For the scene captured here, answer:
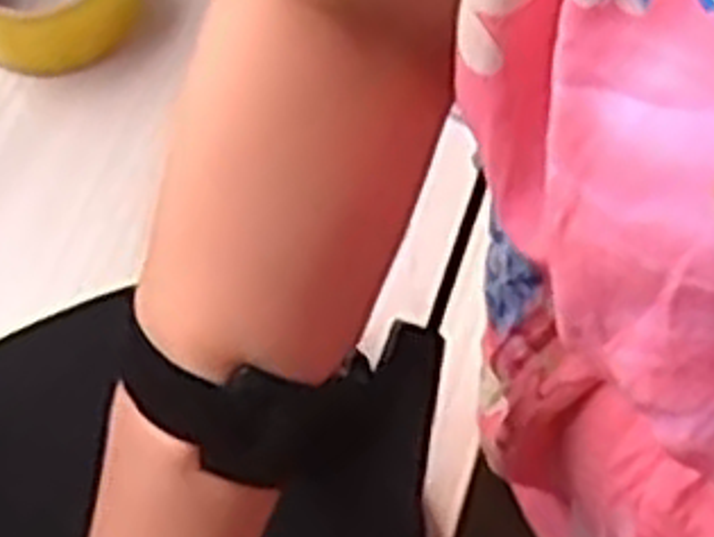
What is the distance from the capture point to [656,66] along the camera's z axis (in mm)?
297

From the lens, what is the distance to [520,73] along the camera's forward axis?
0.364 m

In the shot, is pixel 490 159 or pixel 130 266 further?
pixel 130 266

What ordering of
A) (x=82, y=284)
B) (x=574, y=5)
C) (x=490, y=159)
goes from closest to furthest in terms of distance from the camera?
(x=574, y=5) < (x=490, y=159) < (x=82, y=284)

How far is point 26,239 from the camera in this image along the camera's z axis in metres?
0.687

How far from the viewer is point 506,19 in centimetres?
35.0

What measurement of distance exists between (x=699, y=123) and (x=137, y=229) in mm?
433

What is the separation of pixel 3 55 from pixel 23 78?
2.2 centimetres

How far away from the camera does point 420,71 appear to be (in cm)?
41.1

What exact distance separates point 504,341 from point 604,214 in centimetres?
19.2

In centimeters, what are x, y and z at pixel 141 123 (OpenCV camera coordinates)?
(-11.5, -7.7, 71.9)

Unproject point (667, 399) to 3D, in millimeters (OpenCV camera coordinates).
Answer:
(80, 34, 351)

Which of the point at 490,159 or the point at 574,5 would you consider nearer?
the point at 574,5

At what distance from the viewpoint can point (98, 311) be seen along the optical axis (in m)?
0.621

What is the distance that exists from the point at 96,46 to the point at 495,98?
40.4cm

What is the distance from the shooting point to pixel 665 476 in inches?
17.13

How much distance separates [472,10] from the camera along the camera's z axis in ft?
1.162

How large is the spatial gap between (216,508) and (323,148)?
0.117 meters

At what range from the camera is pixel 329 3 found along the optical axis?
37.9cm

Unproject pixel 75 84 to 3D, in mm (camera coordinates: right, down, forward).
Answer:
(-152, -99, 730)

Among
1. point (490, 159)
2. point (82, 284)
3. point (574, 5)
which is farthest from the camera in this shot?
point (82, 284)
